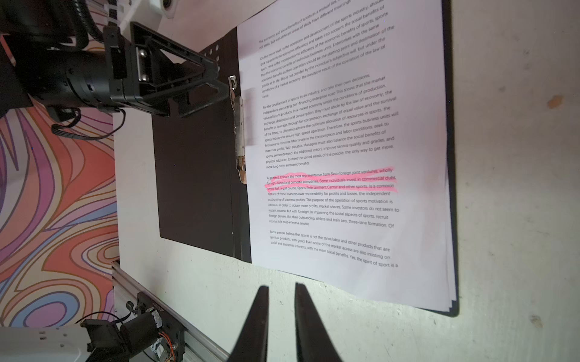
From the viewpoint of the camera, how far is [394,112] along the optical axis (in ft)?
0.594

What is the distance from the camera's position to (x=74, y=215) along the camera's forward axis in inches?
22.28

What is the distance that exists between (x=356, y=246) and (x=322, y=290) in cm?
6.5

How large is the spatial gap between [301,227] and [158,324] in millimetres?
413

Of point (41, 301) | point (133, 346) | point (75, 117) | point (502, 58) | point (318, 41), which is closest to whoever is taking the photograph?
point (502, 58)

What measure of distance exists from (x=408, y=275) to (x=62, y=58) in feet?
1.332

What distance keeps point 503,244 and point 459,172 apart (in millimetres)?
55

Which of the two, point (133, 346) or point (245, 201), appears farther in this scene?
point (133, 346)

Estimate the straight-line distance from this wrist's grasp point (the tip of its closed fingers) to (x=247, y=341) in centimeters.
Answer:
3.3

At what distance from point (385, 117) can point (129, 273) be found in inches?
27.49

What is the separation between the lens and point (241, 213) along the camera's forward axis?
0.968ft

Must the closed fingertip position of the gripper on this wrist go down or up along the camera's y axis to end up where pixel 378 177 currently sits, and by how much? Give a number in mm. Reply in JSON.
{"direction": "up", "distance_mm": 53}

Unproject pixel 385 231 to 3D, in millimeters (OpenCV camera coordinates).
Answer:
(98, 45, 190)

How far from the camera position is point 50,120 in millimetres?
527

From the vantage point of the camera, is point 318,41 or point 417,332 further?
point 318,41

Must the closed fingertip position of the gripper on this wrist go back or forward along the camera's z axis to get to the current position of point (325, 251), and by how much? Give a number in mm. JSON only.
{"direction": "forward", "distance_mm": 130}

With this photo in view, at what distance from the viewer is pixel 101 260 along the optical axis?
0.614m

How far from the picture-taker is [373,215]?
195 mm

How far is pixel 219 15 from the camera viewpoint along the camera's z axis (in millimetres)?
305

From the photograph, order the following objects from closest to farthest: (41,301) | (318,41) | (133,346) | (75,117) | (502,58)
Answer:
1. (502,58)
2. (318,41)
3. (75,117)
4. (133,346)
5. (41,301)

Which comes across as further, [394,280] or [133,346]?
[133,346]

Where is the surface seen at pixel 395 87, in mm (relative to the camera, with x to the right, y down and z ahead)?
(103, -78, 180)

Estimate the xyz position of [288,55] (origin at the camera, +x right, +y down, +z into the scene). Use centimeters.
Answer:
(1.0, -13.8, 24.0)

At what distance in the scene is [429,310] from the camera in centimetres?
17.3

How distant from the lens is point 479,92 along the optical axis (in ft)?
0.491

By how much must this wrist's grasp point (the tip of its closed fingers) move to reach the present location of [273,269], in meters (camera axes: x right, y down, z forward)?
(-0.008, 0.059, 0.173)

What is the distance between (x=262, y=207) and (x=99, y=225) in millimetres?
624
